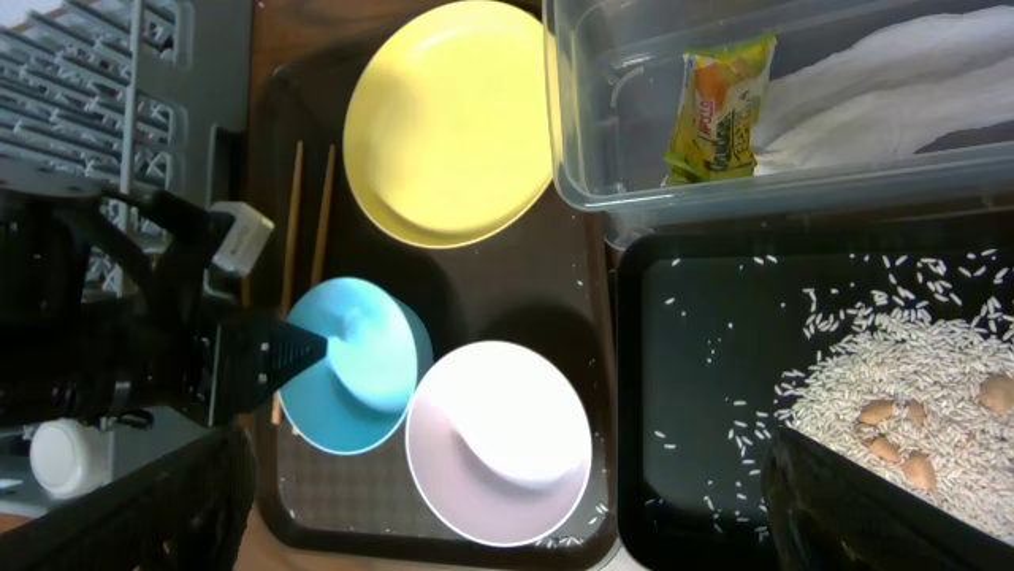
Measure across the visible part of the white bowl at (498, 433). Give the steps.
True span ≈ 11.7 cm
Opposite edges: (412, 472), (584, 415)
Span in the image = √((584 - 412)² + (472 - 415)²) = 181 px
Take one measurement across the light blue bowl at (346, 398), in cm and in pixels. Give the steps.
True span ≈ 11.7 cm
Opposite edges: (309, 442), (383, 293)
Span in the image = √((383 - 309)² + (442 - 293)²) = 166 px
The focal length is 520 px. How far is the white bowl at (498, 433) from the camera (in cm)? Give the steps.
Distance from the camera = focal length × true span / span in the image = 520 × 11.7 / 181 = 33.6 cm
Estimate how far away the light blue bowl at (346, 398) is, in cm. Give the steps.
Distance from the camera = focal length × true span / span in the image = 520 × 11.7 / 166 = 36.7 cm
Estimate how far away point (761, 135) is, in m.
0.287
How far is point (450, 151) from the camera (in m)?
0.388
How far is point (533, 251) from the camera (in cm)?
35.8
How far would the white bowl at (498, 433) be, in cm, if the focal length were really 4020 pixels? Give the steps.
Distance from the camera = focal length × true span / span in the image = 4020 × 11.7 / 181 = 259.9 cm
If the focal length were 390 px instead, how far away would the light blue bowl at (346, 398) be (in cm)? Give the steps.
Distance from the camera = focal length × true span / span in the image = 390 × 11.7 / 166 = 27.5 cm
